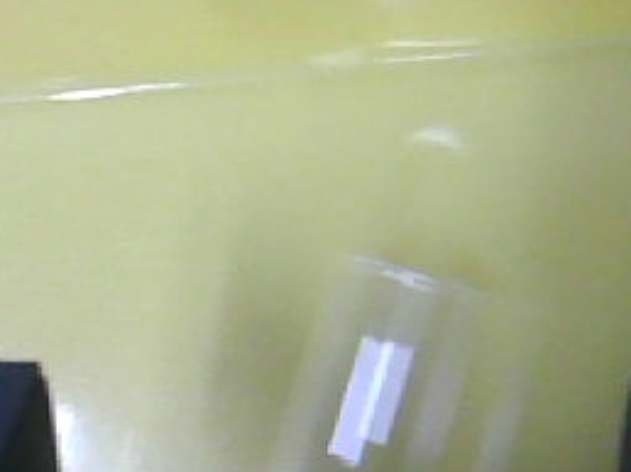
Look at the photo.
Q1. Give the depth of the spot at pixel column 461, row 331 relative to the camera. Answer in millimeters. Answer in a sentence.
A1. The z-distance from the camera to the spot at pixel column 461, row 331 is 155 millimeters.

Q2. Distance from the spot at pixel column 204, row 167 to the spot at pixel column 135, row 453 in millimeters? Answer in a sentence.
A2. The Euclidean distance from the spot at pixel column 135, row 453 to the spot at pixel column 204, row 167 measures 45 millimeters.

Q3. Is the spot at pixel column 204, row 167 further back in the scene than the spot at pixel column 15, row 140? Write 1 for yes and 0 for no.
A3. 0

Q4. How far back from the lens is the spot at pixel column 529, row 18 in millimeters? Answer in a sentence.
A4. Along the camera's viewing axis, the spot at pixel column 529, row 18 is 151 millimeters out.

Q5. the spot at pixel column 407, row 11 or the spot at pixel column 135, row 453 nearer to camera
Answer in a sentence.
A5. Weighing the spot at pixel column 407, row 11 against the spot at pixel column 135, row 453 for camera distance, the nearer is the spot at pixel column 407, row 11.

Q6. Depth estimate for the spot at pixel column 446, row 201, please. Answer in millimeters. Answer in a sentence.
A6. The spot at pixel column 446, row 201 is at a depth of 159 millimeters.

